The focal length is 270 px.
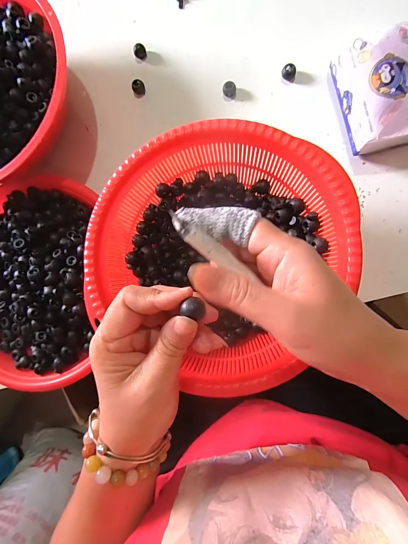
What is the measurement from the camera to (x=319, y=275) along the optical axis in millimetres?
148

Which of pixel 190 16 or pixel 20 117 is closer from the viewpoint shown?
pixel 20 117

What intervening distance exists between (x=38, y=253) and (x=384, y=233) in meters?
0.38

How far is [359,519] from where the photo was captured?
0.16 metres

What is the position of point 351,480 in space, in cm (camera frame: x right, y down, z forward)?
(9.8, 13.8, 18.2)

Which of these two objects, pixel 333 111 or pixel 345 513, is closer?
pixel 345 513

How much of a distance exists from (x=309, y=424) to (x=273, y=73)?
408 mm

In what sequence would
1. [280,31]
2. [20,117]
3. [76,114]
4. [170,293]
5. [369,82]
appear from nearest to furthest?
[170,293] → [369,82] → [20,117] → [280,31] → [76,114]

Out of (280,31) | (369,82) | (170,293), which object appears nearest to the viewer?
(170,293)

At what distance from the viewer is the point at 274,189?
11.04 inches

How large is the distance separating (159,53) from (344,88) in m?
0.22

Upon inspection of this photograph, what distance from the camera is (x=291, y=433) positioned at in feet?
0.96

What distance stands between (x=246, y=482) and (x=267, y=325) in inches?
5.37

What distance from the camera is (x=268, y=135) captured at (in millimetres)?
236

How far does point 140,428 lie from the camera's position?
0.17 m

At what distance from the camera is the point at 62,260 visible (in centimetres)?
31.4

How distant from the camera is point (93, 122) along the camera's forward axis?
35.9cm

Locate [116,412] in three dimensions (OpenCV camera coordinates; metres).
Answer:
(-0.055, 0.088, 0.173)

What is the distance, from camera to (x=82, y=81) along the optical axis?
352 millimetres

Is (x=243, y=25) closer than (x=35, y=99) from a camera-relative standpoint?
No

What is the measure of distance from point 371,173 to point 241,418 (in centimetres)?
31.6

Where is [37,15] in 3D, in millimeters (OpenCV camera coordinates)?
(-181, -279, 299)

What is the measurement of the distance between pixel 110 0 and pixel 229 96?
0.684 feet
